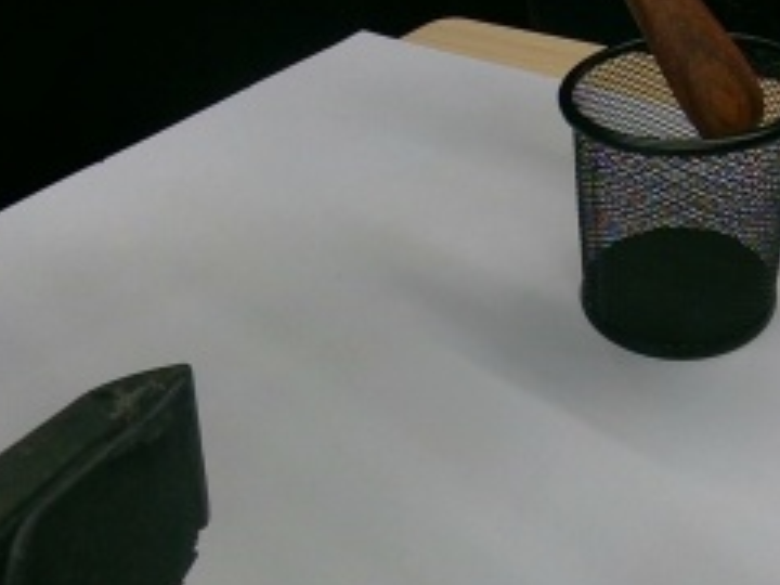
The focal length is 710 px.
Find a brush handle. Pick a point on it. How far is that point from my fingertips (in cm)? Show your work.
Where the fingertips would meet: pixel (538, 384), depth ≈ 11.2 cm
Brush handle: pixel (710, 76), depth ≈ 23.0 cm
Ahead = object depth − fingertip depth = 23.0 − 11.2 = 11.8 cm
Right of the fingertips ≈ 6.5 cm
Down from the fingertips ≈ -9.4 cm
Total distance = √(ahead² + right² + down²) = √(11.8² + 6.5² + (-9.4)²) = 16.4 cm
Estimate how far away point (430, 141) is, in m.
0.444
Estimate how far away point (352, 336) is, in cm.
32.3
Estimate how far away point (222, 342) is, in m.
0.333
